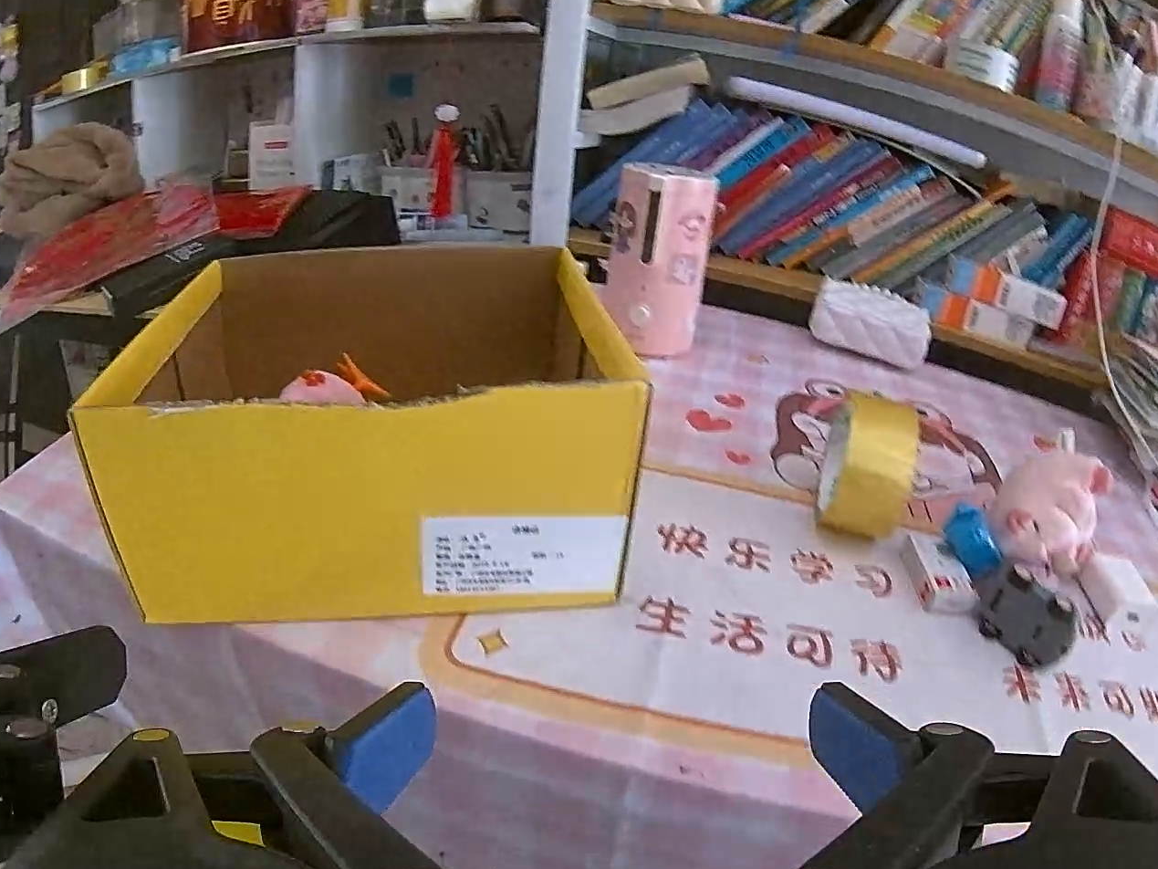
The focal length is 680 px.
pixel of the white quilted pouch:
(868, 323)
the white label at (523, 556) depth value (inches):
11.5
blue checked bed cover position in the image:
Not in the image
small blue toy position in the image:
(973, 540)
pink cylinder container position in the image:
(658, 257)
